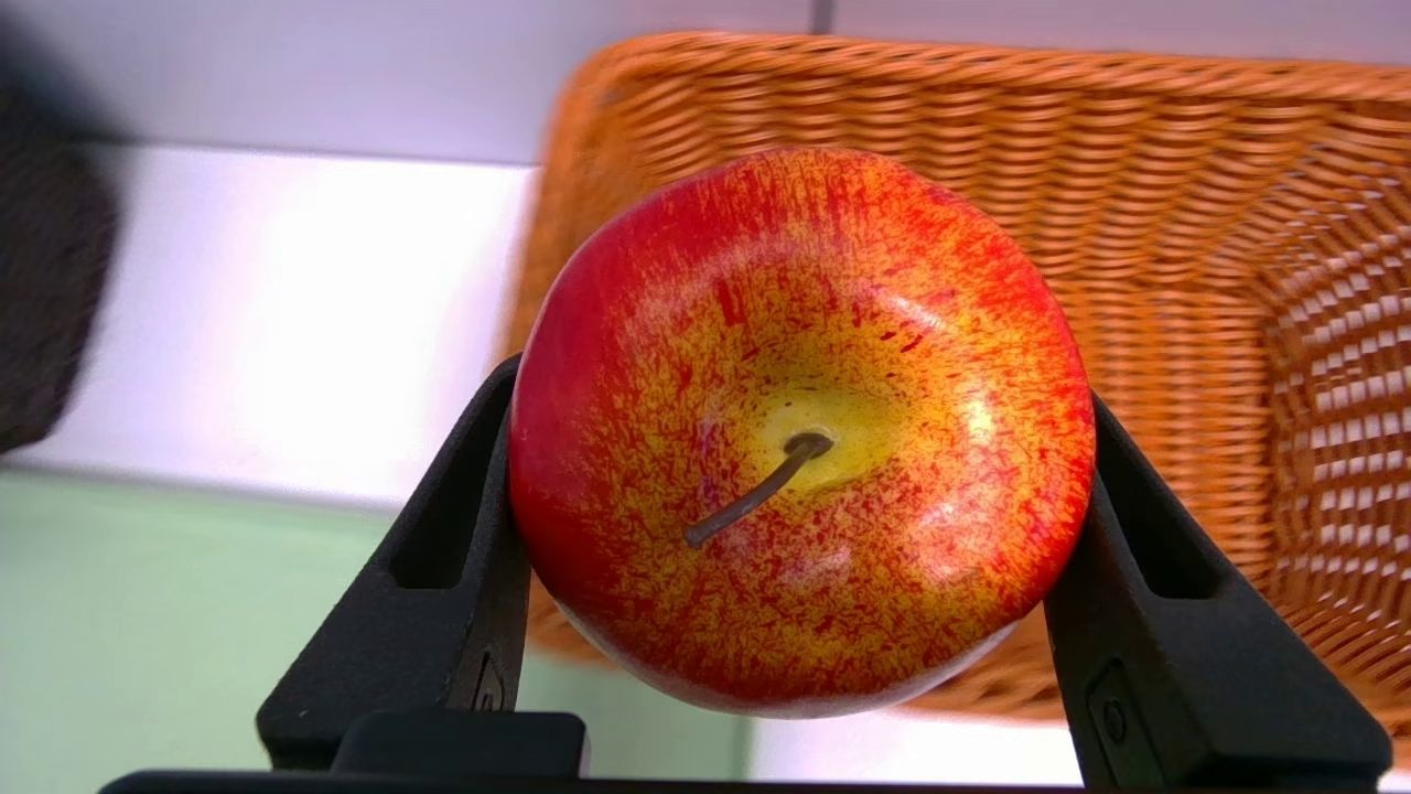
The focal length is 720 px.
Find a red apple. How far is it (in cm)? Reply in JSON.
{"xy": [800, 301], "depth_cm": 7.3}
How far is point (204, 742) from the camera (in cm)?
26.9
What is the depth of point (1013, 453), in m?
0.074
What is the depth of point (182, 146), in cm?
35.2
